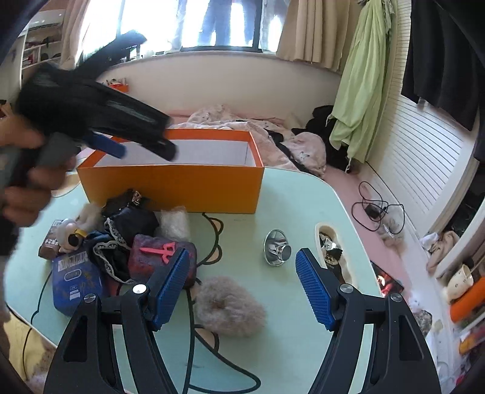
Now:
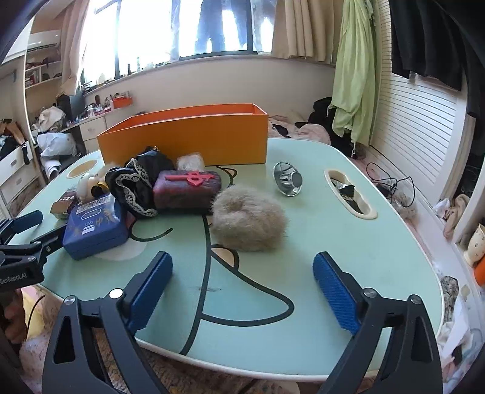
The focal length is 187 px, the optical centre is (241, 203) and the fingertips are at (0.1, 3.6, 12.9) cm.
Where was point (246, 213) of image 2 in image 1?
[228, 315]
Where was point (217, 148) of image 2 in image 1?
[205, 197]
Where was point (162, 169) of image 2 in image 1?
[140, 231]
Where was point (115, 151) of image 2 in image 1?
[96, 187]
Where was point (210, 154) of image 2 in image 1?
[196, 202]
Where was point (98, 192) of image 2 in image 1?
[75, 242]
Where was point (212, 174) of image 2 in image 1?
[189, 250]
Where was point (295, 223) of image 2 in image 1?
[274, 308]
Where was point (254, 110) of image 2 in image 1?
[249, 139]
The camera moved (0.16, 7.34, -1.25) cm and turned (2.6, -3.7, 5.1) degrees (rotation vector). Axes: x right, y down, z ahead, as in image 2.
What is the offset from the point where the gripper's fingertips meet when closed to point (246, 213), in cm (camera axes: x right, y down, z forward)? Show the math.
Match in image 1: (228, 315)
Lens distortion: too large to triangulate
Estimated depth ≈ 11.7 cm
Right of the camera = (x − centre x) × depth / focal length = (246 − 241) × 11.7 / 187 = 0.3 cm
Down from the camera = (y − centre y) × depth / focal length = (213 − 203) × 11.7 / 187 = 0.6 cm
From the fingertips = (right, down, depth) − fingertips = (0.3, 0.6, 11.7) − (0.1, 3.6, 12.9) = (0.2, -3.0, -1.2) cm
Would the fingertips close on that exact spot? no
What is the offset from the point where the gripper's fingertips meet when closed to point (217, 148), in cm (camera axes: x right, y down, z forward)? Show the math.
Match in image 1: (205, 197)
Lens distortion: small
Corrected for the turn = (205, 197) rotated by (-2.6, 3.7, -5.1) degrees = (217, 208)
Disparity in y = 208 − 148 = 60 px
Pixels from centre = 208 − 203 = 5 px
Depth = (focal length × move down − pixels from centre × move ahead) / disparity = (187 × 7.34 − 5 × (-1.25)) / 60 = (1372.58 − (-6.25)) / 60 = 1378.83 / 60 = 23.0 cm
Right of the camera ≈ -3.0 cm
Down from the camera ≈ -7.0 cm
From the fingertips = (right, down, depth) − fingertips = (-3.0, -7.0, 23.0) − (0.1, 3.6, 12.9) = (-3.1, -10.6, 10.1) cm
Would the fingertips close on that exact spot? no
